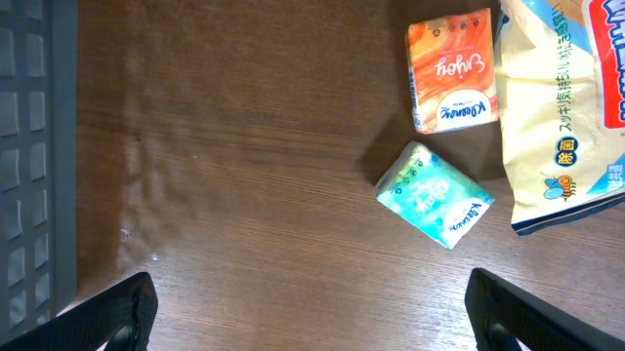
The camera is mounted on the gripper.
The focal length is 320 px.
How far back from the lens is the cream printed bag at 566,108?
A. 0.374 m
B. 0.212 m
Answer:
B
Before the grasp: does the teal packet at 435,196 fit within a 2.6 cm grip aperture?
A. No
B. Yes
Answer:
A
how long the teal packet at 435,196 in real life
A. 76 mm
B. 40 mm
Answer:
A
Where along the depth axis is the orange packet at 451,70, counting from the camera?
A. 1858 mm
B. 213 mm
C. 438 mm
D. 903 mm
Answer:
B
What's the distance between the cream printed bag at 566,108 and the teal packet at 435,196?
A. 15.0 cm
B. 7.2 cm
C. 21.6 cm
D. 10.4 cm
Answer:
D
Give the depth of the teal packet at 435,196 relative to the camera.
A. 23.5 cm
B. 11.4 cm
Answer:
A
